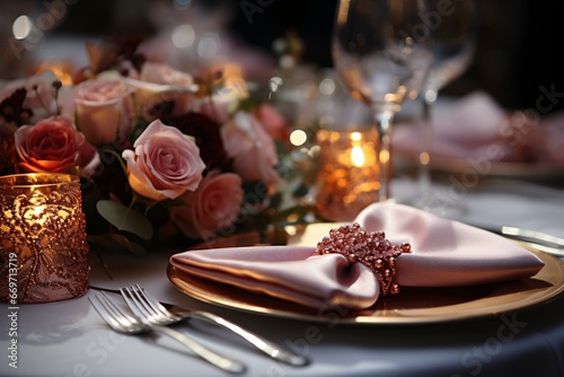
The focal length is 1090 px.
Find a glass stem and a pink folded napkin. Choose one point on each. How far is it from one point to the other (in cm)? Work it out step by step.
Glass stem: pixel (385, 151), depth ≈ 94.9 cm
Pink folded napkin: pixel (357, 281), depth ≈ 67.0 cm
Offset across the image ≈ 10.0 cm
Depth offset = 94.9 − 67.0 = 27.9 cm
Straight-line distance = √(offset across the image² + depth offset²) = √(10.0² + 27.9²) = 29.6 cm
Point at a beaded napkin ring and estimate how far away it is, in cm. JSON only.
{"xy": [366, 252], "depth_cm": 69.7}
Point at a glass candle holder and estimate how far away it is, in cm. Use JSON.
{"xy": [346, 173], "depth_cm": 96.9}
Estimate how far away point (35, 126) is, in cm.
77.4
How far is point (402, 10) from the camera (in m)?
0.91
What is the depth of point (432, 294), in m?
0.69
